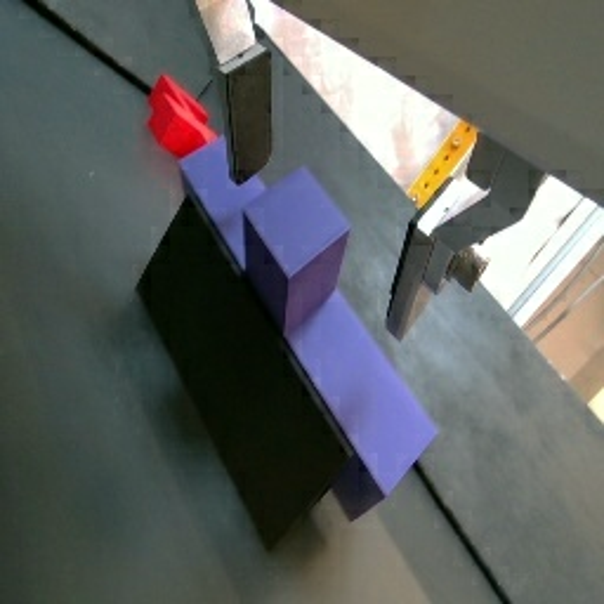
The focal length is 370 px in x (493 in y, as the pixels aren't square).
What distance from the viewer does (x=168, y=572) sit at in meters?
0.116

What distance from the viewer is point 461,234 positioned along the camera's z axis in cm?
9.9

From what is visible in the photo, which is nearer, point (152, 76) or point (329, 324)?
point (329, 324)

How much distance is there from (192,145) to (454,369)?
0.330 metres

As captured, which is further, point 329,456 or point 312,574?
point 312,574

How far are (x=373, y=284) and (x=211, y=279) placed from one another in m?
0.283

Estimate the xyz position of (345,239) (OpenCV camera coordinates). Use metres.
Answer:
(0.020, -0.019, 0.145)

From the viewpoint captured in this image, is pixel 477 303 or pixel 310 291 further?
pixel 477 303

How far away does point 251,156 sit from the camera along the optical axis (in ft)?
0.515

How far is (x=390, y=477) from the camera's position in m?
0.140

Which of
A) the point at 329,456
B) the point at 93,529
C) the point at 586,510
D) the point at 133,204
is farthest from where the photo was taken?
the point at 586,510

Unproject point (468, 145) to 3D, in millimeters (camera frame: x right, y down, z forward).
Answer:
(237, -164, 501)

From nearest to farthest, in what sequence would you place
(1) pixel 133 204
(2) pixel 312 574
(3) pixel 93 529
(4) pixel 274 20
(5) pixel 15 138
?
(3) pixel 93 529 → (2) pixel 312 574 → (5) pixel 15 138 → (1) pixel 133 204 → (4) pixel 274 20

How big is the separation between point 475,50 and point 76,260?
0.174 meters

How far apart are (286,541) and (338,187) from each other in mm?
374

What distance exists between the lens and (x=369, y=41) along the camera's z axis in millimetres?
71

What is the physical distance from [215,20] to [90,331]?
104 mm

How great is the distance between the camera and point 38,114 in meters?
0.227

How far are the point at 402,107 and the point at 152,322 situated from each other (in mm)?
522

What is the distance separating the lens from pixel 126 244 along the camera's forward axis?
21.3 centimetres

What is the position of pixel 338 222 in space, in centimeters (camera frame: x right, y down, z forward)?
(1.7, -2.3, 14.2)

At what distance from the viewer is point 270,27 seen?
2.117 feet

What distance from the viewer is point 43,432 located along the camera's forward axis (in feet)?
0.371
